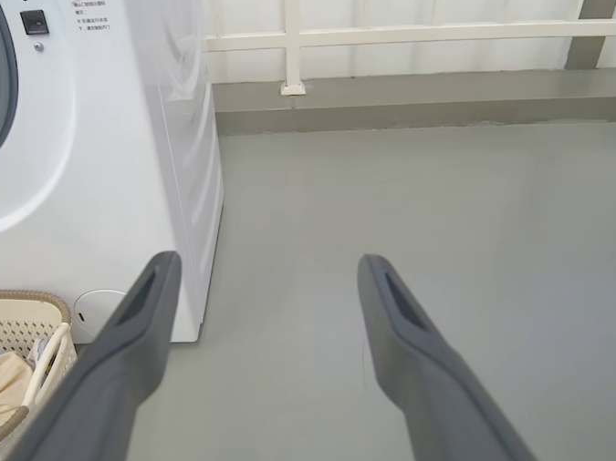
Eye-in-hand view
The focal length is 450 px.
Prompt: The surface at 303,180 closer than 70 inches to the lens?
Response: yes

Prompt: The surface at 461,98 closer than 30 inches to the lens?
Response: no

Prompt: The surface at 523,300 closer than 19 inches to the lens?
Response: no

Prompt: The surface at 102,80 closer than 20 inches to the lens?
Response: yes

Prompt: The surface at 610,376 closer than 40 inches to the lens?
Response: yes

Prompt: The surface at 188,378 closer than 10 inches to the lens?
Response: no

